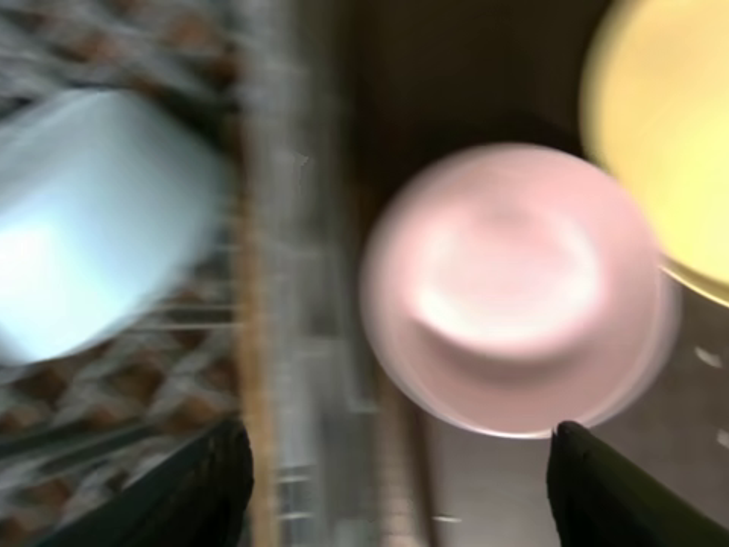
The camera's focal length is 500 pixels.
1. For alignment with the yellow plate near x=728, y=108, what lateral step should the arm take?
a: 163 millimetres to the left
b: 163 millimetres to the right
b: 163 millimetres to the right
2. Would moving the gripper 300 millimetres in its pointing direction leave it still before the yellow plate?
a: Yes
b: No
b: No
3. To center the gripper's aim on the yellow plate, which vertical direction in the camera picture?
a: up
b: down
a: up
